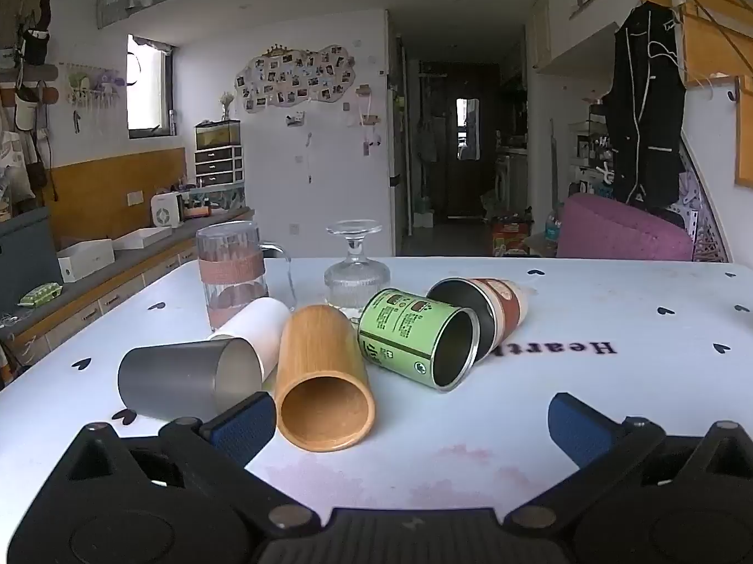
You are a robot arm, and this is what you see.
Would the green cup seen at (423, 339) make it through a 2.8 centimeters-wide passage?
no
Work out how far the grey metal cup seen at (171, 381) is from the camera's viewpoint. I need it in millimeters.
Around 251 millimeters.
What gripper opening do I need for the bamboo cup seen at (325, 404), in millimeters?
roughly 59 millimeters
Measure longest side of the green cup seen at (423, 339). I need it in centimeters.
About 10.1 centimeters.
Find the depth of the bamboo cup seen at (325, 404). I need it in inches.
I'd say 11.3 inches.
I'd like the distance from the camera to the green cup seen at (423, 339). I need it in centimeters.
Its depth is about 30.4 centimeters.
